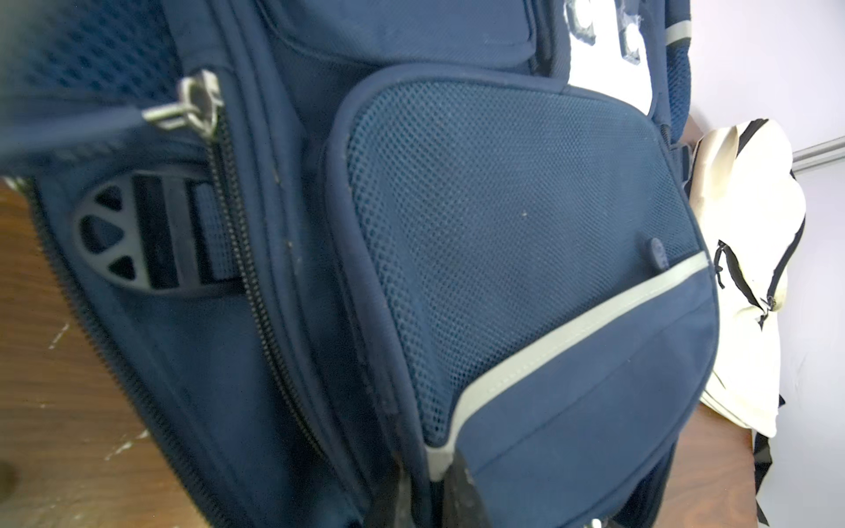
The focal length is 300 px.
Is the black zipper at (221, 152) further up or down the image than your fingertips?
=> Up.
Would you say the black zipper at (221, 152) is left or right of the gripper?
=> left
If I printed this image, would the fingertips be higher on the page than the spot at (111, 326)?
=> No.
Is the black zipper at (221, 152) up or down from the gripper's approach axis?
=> up
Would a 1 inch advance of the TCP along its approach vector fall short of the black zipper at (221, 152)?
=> No.
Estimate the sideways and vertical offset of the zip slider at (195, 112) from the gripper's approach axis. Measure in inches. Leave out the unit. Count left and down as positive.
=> (2.1, -3.5)
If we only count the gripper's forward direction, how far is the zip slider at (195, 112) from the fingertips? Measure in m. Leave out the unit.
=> 0.015
